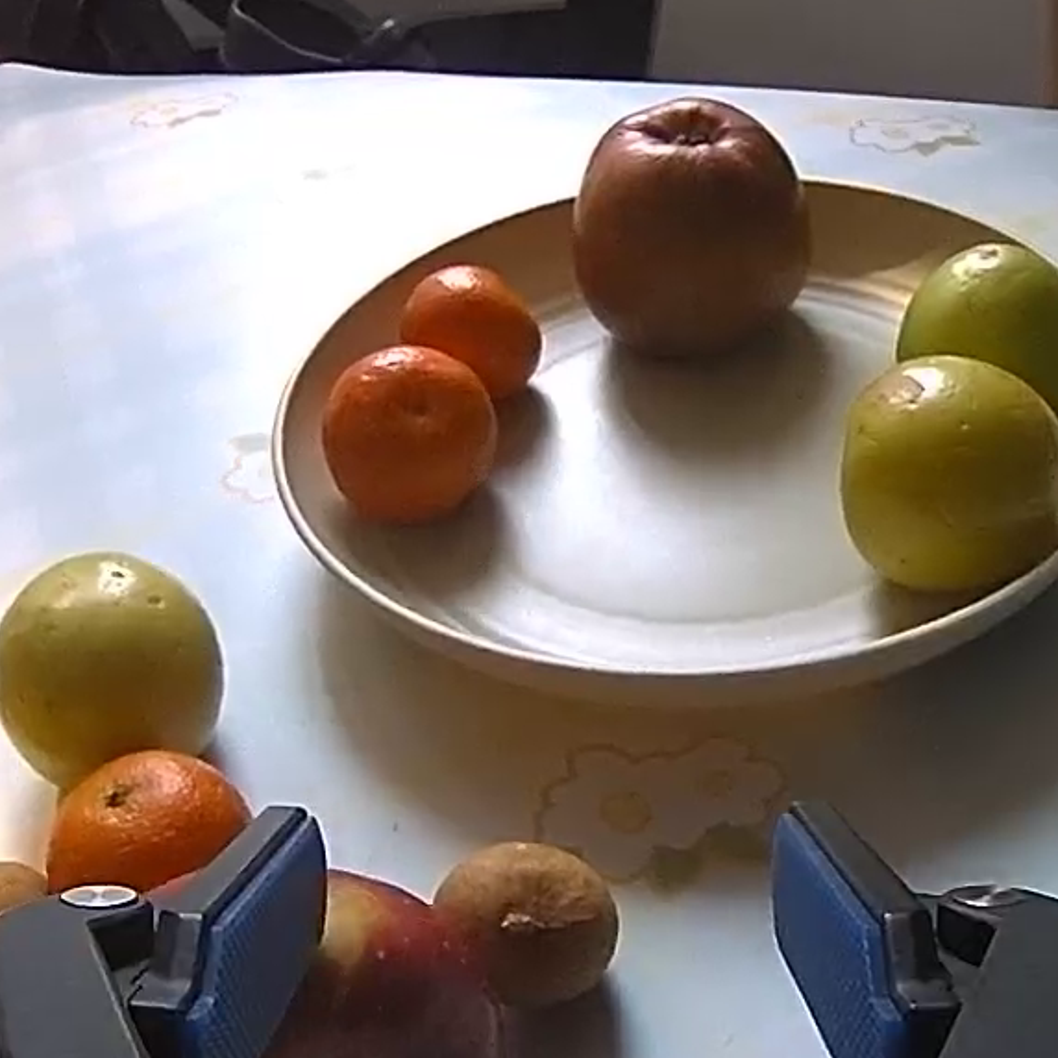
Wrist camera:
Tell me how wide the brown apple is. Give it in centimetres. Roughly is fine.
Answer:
I'd say 6 centimetres.
